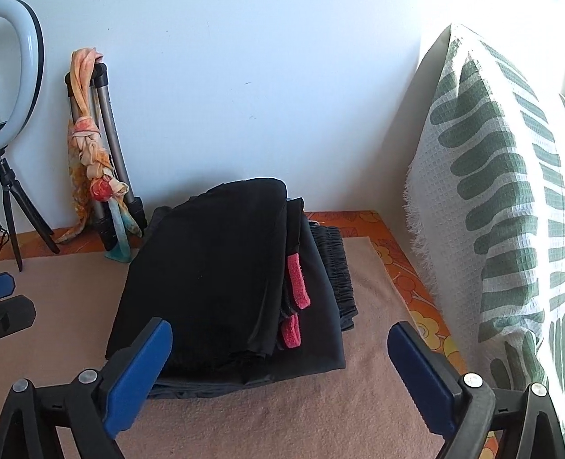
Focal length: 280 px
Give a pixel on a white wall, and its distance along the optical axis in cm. x=253, y=66, 33.5cm
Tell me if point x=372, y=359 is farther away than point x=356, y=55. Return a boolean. False
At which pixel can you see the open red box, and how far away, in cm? No open red box visible
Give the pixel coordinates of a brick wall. Not found
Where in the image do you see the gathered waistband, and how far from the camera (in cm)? x=340, y=271, 29.5cm
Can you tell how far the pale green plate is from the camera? Not in view
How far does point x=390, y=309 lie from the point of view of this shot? Roughly 34.9cm
